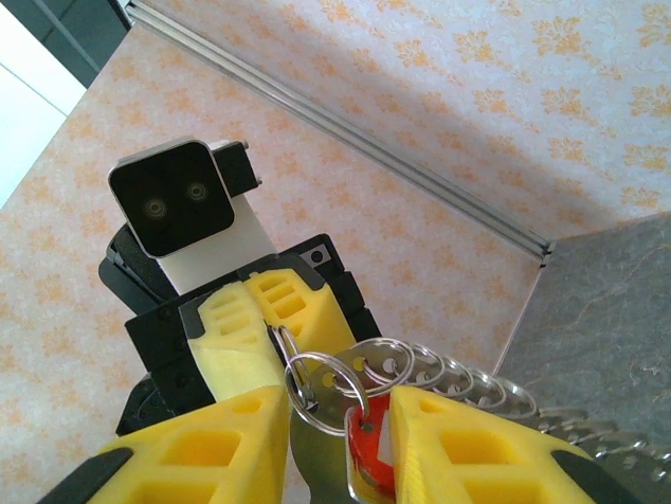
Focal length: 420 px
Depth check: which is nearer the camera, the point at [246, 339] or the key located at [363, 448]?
The key located at [363, 448]
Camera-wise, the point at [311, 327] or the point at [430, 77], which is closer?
The point at [311, 327]
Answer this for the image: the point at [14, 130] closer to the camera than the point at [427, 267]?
No
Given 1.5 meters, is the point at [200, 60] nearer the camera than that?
Yes
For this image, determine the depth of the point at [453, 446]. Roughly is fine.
0.07 meters
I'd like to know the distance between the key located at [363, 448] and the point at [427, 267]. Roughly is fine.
0.74 meters
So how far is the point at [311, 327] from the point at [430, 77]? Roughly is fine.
0.53 meters
